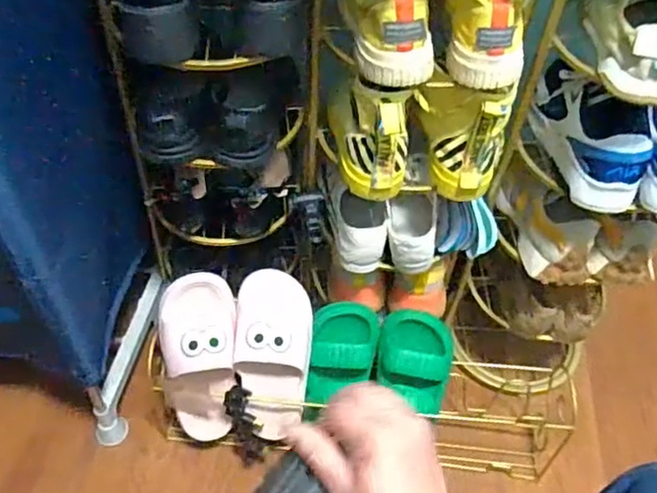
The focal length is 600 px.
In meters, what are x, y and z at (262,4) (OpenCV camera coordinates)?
(-0.071, -0.262, 0.650)

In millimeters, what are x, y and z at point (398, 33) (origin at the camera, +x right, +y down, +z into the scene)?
(68, -206, 581)

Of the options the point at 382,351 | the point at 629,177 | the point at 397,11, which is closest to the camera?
the point at 397,11

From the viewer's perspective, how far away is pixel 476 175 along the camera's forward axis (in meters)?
0.705

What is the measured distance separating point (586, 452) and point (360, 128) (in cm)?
69.8

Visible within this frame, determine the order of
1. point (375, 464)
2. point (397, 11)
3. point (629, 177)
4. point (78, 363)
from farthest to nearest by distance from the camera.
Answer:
1. point (78, 363)
2. point (629, 177)
3. point (397, 11)
4. point (375, 464)

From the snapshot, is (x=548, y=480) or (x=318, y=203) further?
(x=548, y=480)

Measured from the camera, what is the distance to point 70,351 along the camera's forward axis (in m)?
0.809

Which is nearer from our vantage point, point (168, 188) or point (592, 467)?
point (168, 188)

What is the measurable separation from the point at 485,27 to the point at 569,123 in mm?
198

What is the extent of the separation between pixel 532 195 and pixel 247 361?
0.462 metres

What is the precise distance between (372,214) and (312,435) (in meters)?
0.453

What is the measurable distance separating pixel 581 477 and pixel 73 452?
82.0 cm

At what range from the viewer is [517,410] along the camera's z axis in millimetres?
1031

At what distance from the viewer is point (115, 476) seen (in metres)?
0.939

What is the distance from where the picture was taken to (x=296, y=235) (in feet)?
3.295

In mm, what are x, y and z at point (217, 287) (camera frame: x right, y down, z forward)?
(-164, 60, 884)

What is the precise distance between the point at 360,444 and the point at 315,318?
49.2 centimetres

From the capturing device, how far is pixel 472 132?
0.682 m

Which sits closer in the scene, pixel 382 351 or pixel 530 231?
pixel 530 231

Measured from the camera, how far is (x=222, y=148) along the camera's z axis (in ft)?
2.462

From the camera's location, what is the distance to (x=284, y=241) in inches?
39.93

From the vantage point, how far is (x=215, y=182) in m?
0.843
